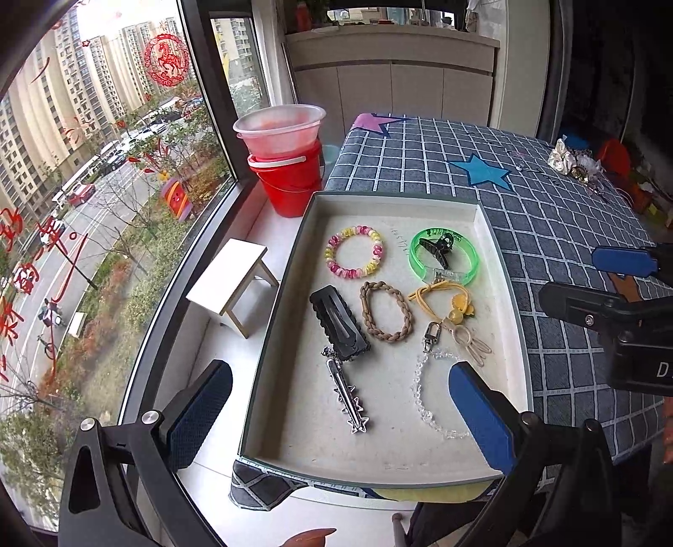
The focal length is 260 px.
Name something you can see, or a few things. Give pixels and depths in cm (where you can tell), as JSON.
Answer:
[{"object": "black hair clip", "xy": [339, 322], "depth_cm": 22.2}, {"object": "beaded bracelet", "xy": [354, 251]}, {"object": "green bangle", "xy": [445, 260]}, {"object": "braided band", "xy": [386, 310]}]

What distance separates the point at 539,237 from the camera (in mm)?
276

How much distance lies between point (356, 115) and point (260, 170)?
0.725 meters

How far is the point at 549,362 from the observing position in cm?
18.4

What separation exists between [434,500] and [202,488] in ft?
2.773

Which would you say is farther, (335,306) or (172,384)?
(172,384)

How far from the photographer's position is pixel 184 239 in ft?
2.838

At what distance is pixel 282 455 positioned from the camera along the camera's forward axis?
0.560 feet

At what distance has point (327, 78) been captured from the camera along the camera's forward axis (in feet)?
3.551

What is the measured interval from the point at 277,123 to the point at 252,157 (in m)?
0.234

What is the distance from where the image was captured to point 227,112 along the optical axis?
874 mm

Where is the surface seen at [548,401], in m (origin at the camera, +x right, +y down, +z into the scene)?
(0.191, 0.104, 0.164)

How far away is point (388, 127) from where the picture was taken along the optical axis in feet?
1.686

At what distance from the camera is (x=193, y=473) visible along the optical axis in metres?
0.602

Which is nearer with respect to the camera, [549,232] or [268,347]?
[268,347]

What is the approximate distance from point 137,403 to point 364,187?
846mm

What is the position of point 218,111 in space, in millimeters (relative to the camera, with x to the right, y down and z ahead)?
(-532, -777, 859)

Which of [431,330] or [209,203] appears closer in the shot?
[431,330]
